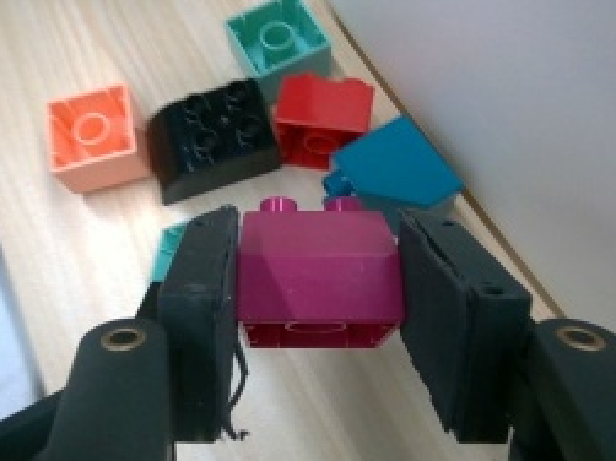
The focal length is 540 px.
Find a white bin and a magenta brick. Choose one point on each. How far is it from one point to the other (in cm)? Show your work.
White bin: pixel (585, 79), depth ~ 11.4 cm
Magenta brick: pixel (317, 273), depth ~ 10.1 cm
Gap across the image ~ 7.1 cm
Depth gap = 11.4 - 10.1 = 1.3 cm
Total distance = sqrt(gap across the image**2 + depth gap**2) = sqrt(7.1**2 + 1.3**2) = 7.2 cm
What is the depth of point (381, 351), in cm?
17.7
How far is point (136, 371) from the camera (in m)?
0.064
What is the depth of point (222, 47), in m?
0.233
